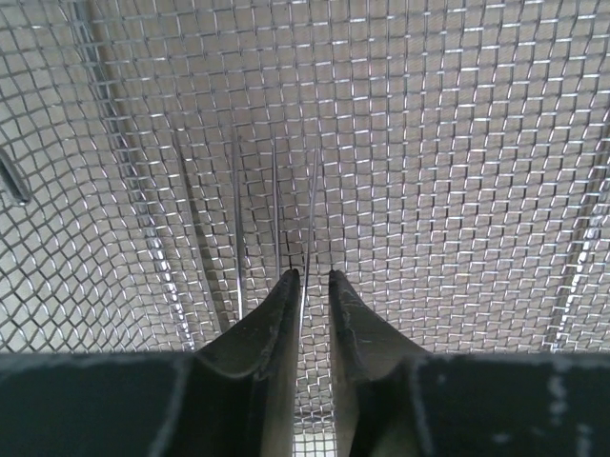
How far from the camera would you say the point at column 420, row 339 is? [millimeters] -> I'd say 171 mm.
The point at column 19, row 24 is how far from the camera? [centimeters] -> Around 10.9 cm.
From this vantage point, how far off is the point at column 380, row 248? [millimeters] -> Estimated at 148 mm.
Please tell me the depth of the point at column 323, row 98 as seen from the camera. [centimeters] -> It's 12.1 cm away.
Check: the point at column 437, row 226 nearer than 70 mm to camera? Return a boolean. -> false
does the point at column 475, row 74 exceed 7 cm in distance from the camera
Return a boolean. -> true
